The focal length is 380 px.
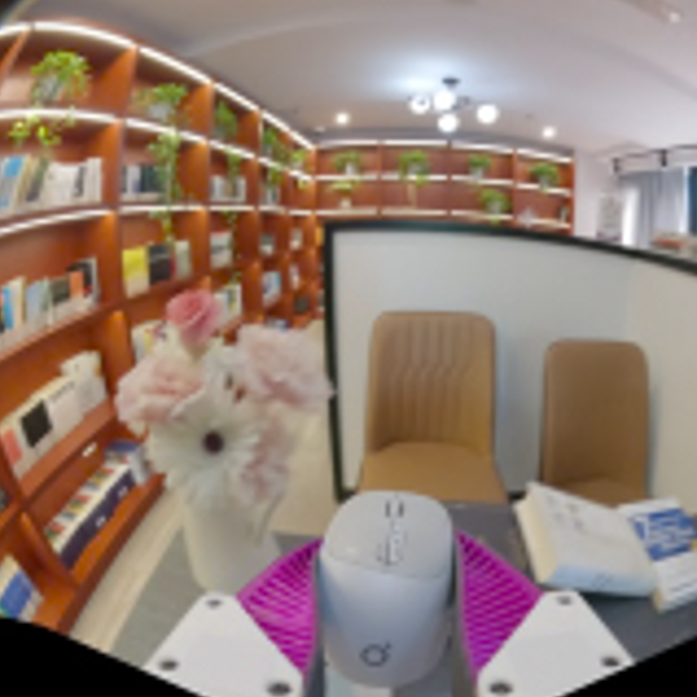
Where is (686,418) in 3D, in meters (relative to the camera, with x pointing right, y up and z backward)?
(0.991, -0.177, -0.784)

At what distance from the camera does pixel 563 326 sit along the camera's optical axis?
1.238m

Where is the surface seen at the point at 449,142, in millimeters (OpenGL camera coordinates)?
(1101, 2433, -3893)

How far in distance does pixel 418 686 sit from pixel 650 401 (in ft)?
3.993

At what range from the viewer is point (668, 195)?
97.97 inches

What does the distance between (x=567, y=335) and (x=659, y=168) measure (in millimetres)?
2905

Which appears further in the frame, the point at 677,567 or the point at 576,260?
the point at 576,260

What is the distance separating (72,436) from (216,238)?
5.563 ft

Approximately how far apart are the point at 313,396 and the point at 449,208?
438.4 cm

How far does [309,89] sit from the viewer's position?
2546mm

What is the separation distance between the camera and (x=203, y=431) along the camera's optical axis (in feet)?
0.981

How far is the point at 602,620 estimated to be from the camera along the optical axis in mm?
296

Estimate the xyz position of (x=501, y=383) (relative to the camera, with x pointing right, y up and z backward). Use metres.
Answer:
(0.561, -0.121, -1.329)

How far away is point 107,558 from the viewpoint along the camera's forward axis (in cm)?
115.7

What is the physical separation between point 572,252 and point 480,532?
1136mm

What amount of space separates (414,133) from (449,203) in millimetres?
955

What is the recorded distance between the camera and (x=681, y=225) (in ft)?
7.784

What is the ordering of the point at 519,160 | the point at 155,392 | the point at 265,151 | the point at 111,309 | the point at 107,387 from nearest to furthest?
the point at 155,392
the point at 111,309
the point at 107,387
the point at 265,151
the point at 519,160

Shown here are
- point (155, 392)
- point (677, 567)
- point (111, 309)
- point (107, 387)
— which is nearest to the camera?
point (155, 392)

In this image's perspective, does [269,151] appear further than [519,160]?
No

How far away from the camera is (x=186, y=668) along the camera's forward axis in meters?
0.057

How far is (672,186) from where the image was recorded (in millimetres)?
2382

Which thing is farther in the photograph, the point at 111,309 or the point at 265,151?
the point at 265,151
